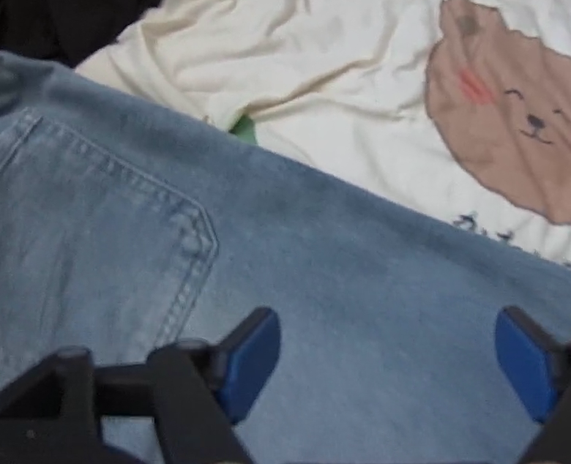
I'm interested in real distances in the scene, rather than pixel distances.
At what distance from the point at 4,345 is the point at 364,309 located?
21.4 centimetres

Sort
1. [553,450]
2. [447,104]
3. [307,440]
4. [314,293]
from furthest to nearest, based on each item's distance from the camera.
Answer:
[447,104] → [314,293] → [307,440] → [553,450]

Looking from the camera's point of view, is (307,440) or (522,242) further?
(522,242)

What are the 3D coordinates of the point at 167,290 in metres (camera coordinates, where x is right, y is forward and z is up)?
(-0.071, 0.317, -0.035)

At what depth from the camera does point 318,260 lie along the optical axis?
0.330 meters

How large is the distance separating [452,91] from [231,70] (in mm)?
168

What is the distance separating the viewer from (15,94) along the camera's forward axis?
1.073 ft

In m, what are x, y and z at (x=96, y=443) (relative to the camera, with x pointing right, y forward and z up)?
(-0.027, 0.070, -0.030)

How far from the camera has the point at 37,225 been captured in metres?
0.308

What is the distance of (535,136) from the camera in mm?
376

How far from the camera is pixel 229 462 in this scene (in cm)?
6.8

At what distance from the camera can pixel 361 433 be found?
0.284m

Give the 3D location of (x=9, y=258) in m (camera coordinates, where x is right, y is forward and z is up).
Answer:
(-0.166, 0.295, -0.018)

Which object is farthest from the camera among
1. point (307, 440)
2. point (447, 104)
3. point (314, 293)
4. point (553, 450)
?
point (447, 104)

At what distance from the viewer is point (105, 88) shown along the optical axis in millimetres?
332

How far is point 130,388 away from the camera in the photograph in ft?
0.311

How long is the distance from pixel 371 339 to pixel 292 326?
0.046 m

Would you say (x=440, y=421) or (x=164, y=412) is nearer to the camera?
(x=164, y=412)

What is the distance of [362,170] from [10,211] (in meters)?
0.233

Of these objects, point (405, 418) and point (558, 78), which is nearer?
point (405, 418)

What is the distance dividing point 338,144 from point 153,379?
299 mm

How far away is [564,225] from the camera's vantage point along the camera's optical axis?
344mm

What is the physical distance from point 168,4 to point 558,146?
1.085ft
